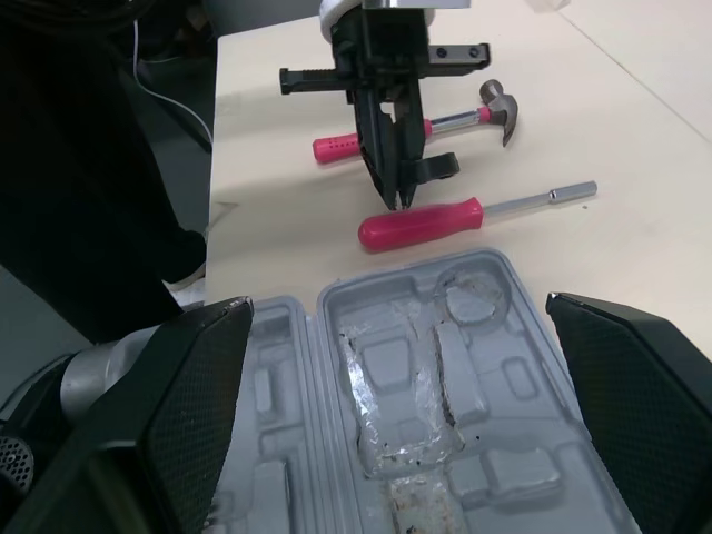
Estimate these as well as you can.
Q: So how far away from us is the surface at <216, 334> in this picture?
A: 3.1 in
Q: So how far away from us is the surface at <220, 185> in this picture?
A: 15.4 in
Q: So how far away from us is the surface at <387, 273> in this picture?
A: 11.1 in
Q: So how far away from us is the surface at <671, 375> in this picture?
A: 2.5 in
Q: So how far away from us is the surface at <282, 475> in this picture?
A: 8.4 in
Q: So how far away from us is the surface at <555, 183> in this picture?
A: 13.3 in
